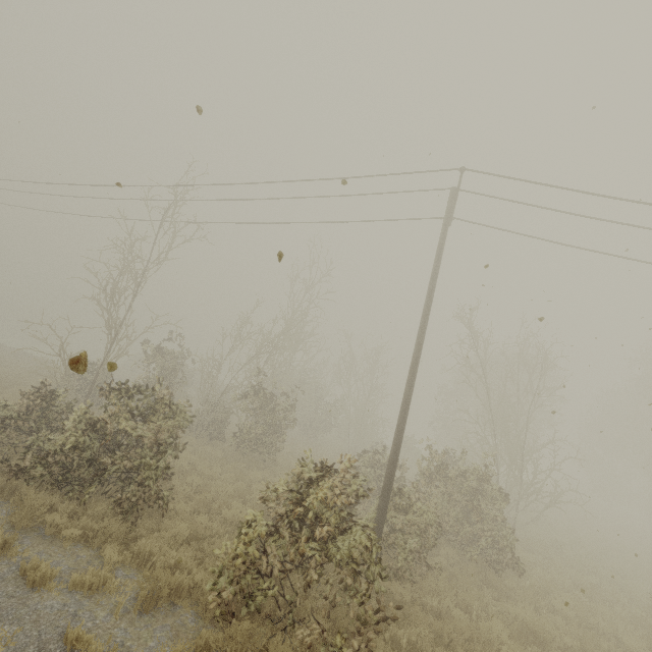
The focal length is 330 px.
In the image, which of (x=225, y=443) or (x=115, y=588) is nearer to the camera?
(x=115, y=588)

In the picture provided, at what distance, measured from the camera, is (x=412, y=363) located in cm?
1005

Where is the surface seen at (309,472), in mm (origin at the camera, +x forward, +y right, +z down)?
(6555, -338, 2939)

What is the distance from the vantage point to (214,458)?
14859 mm

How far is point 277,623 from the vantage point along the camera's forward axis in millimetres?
5660

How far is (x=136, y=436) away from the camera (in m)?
7.89

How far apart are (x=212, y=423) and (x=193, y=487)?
21.4 feet

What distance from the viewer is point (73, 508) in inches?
306

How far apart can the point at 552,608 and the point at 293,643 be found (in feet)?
29.8

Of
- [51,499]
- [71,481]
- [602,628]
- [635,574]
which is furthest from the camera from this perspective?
[635,574]

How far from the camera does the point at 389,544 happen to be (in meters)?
9.32

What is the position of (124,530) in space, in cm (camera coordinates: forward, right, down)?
(721, -445, 452)

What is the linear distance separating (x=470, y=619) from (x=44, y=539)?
394 inches

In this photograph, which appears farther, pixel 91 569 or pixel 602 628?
pixel 602 628

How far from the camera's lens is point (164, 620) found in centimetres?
549

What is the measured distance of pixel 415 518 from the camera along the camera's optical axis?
29.9 ft

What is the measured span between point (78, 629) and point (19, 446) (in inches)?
282

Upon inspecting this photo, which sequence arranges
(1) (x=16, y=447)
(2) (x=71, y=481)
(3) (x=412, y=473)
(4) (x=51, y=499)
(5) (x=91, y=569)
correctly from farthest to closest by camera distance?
(3) (x=412, y=473)
(1) (x=16, y=447)
(2) (x=71, y=481)
(4) (x=51, y=499)
(5) (x=91, y=569)

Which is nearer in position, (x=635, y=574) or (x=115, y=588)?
(x=115, y=588)

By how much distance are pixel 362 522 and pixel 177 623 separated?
357 cm

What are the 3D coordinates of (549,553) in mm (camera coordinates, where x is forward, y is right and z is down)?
(14070, 9651, 9827)
